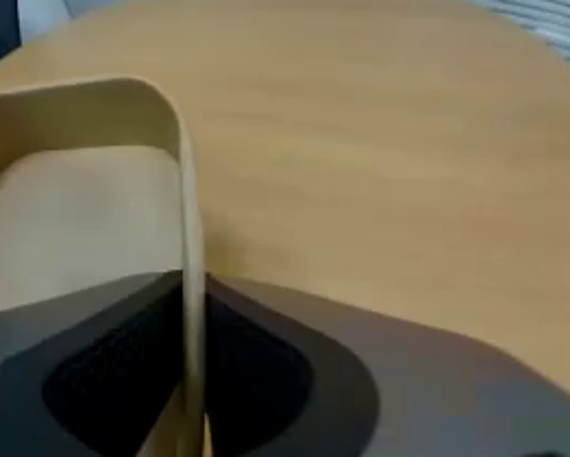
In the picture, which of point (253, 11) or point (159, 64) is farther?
point (253, 11)

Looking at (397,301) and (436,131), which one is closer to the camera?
(397,301)

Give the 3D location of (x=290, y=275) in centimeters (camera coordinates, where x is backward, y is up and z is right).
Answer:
(-24.4, -3.3, 0.4)

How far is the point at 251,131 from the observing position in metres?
0.32

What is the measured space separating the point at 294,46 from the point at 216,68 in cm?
11.2

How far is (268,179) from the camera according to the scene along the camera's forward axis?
28.9 cm

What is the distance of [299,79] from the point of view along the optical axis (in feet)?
1.18

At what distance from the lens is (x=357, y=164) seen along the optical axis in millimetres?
294

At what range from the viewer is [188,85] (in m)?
0.37

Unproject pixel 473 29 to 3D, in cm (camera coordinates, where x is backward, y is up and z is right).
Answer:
(-40.6, 25.7, 29.0)

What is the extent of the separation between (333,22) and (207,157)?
0.31 metres

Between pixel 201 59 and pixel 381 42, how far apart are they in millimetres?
251

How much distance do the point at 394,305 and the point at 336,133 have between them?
0.537 feet

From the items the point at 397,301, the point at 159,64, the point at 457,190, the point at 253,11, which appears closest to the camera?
the point at 397,301

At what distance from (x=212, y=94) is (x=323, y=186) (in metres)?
0.18

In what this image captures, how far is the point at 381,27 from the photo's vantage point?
1.371ft

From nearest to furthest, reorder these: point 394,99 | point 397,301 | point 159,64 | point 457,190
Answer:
1. point 397,301
2. point 457,190
3. point 394,99
4. point 159,64

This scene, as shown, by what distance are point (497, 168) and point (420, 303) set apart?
147mm

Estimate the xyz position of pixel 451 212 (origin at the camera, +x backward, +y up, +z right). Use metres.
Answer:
(-0.266, 0.007, 0.131)

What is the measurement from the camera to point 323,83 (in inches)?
13.97

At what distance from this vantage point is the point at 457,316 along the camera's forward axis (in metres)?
0.23

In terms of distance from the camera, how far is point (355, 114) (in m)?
0.33
